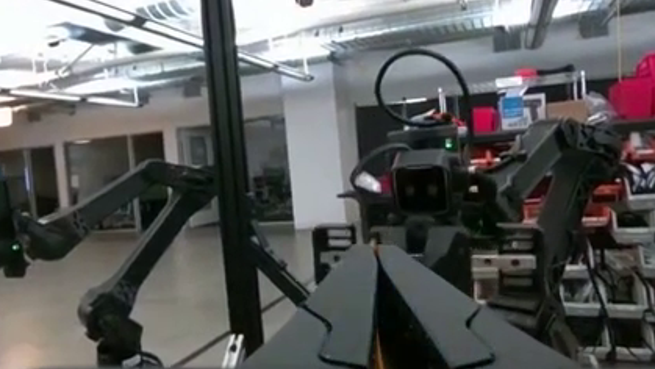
[request] Does the camera see the spot at (652, 102) from a shorter distance than the spot at (72, 183)? Return a boolean.
[reply] true
[request] Please give distance of the spot at (652, 102) from the spot at (189, 80). Use meters. Reply in plain English.
[reply] 4.32 m or so.
[request] How far back from the lens is the spot at (340, 85)? Use meters. Reply in plain English.
[reply] 5.39 m, roughly.
[request] Straight-line distance, the spot at (308, 168) to the spot at (340, 85)? Use meters. Reply in plain English.
[reply] Straight line: 0.96 m.
[request] Camera distance of the spot at (291, 96)? Use meters. Reply in plain English.
[reply] 5.55 m from the camera.
